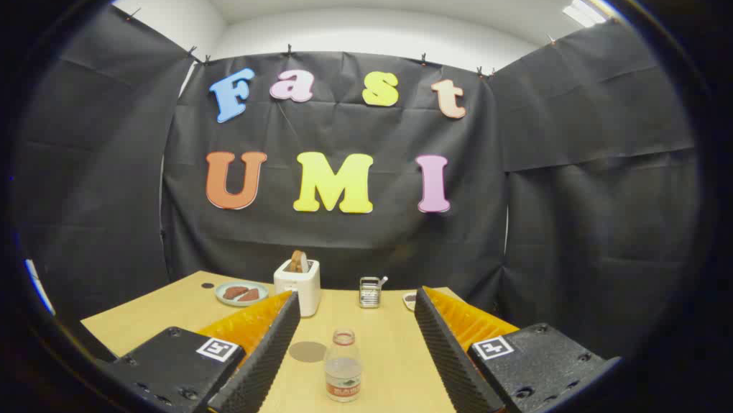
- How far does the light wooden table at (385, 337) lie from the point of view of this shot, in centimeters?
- 54.3 cm.
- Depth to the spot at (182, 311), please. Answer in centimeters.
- 51.8 cm.
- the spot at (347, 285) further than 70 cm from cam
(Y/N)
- Y.
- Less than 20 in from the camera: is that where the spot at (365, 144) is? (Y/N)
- N.
